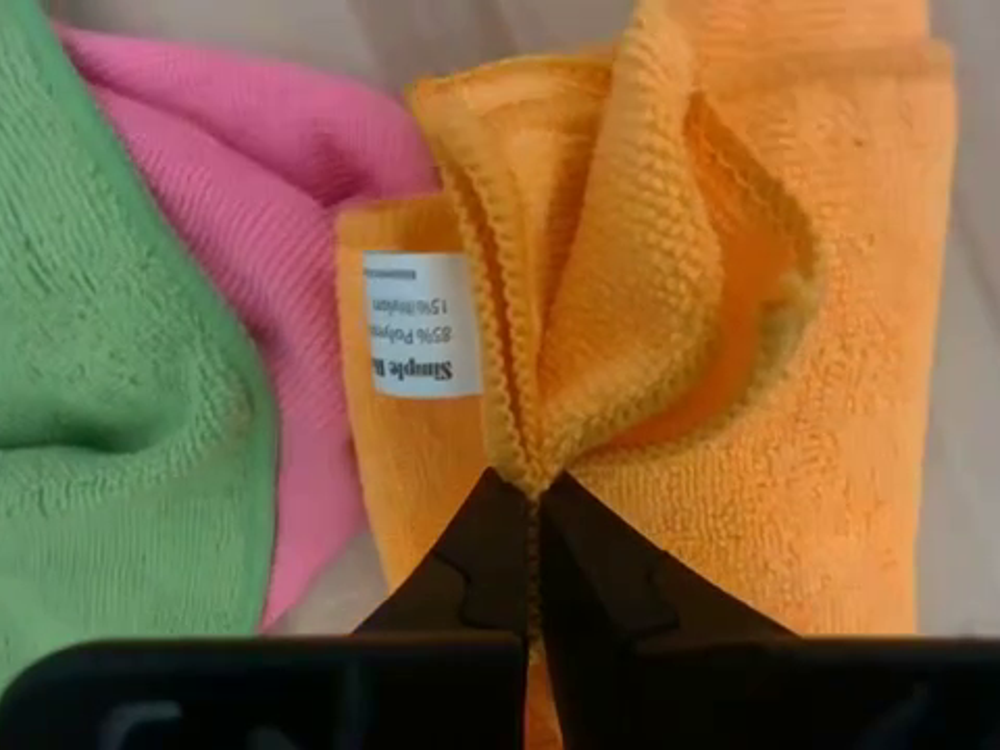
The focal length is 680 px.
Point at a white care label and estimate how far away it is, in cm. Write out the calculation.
Pixel: (417, 282)
Endpoints: (417, 255), (427, 396)
Size in pixels = √((427 - 417)² + (396 - 255)²) = 141 px
Physical size ≈ 2.2 cm
Distance = focal length · physical size / size in pixels = 680 · 2.2 / 141 = 10.6 cm
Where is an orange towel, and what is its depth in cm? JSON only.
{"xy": [690, 207], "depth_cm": 10.0}
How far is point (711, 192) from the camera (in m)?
0.107
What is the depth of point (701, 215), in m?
0.101
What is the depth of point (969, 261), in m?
0.126
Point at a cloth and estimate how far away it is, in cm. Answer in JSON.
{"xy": [46, 405], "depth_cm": 14.4}
